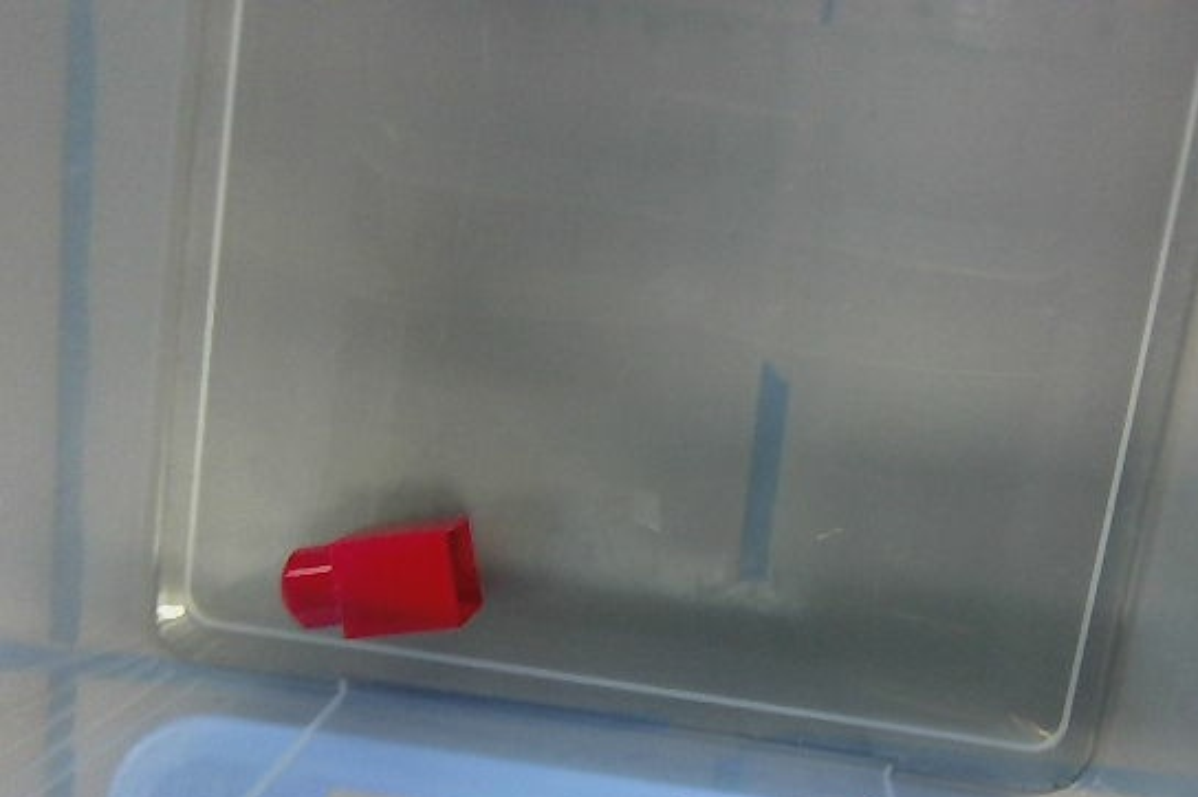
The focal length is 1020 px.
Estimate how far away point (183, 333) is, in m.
0.34
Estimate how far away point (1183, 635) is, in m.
0.34
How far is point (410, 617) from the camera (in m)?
0.31
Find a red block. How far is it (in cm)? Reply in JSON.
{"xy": [388, 582], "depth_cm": 31.2}
